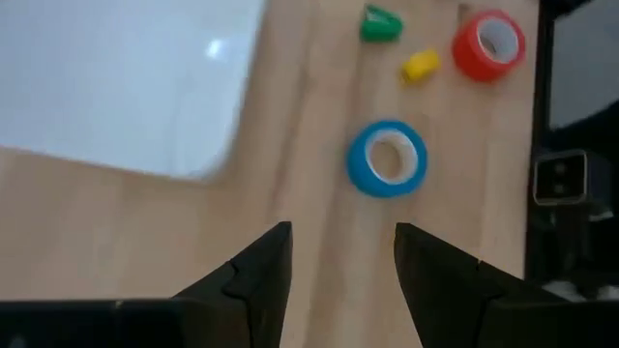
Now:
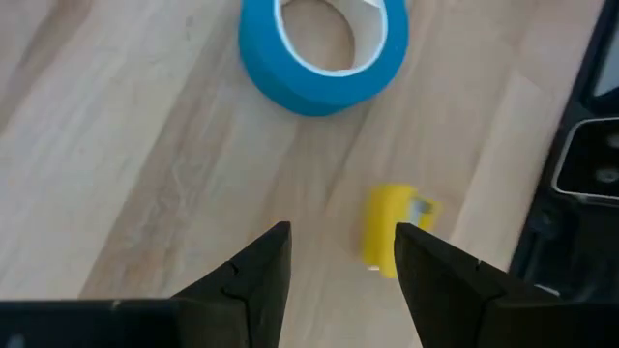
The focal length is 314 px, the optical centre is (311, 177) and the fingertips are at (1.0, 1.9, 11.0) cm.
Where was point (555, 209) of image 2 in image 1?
[543, 214]
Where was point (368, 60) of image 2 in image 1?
[410, 171]
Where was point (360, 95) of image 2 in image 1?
[410, 190]
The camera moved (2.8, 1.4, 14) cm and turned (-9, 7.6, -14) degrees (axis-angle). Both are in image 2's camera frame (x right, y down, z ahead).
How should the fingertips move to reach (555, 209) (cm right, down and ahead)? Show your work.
Same point in image 1: (543, 214)
Lens distortion: small
Without the rotation = (543, 214) rotated by (9, -7.6, 14) degrees = (473, 209)
Shift in x = 473 - 555 = -82 px
Pixels from centre = 473 - 311 = 162 px
Depth = (focal length · move right - pixels from centre · move ahead) / shift = (314 · 2.8 - 162 · 14) / (-82) = (879.2 - 2268) / (-82) = -1388.8 / (-82) = 16.9 cm
Right of the camera ≈ 13.3 cm
Down from the camera ≈ 1.7 cm
From the fingertips = (right, down, depth) - fingertips = (13.3, 1.7, 16.9) - (1.0, 1.9, 11.0) = (12.3, -0.2, 5.9) cm
If I closed now, would that point be between the fingertips? no
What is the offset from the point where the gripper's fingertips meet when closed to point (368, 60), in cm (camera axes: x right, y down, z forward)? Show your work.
Same point in image 1: (410, 171)
Lens distortion: small
Without the rotation = (410, 171) rotated by (9, -7.6, 14) degrees = (371, 141)
Shift in y = 141 - 60 = 81 px
Pixels from centre = 141 - 177 = -36 px
Depth = (focal length · move down - pixels from centre · move ahead) / shift = (314 · 1.4 - (-36) · 14) / 81 = (439.6 - (-504)) / 81 = 943.6 / 81 = 11.6 cm
Right of the camera = (x - centre x) · depth / focal length = (368 - 311) · 11.6 / 314 = 2.1 cm
Down from the camera = (y - centre y) · depth / focal length = (60 - 177) · 11.6 / 314 = -4.3 cm
From the fingertips = (right, down, depth) - fingertips = (2.1, -4.3, 11.6) - (1.0, 1.9, 11.0) = (1.1, -6.2, 0.6) cm
If I closed now, would that point be between the fingertips? no
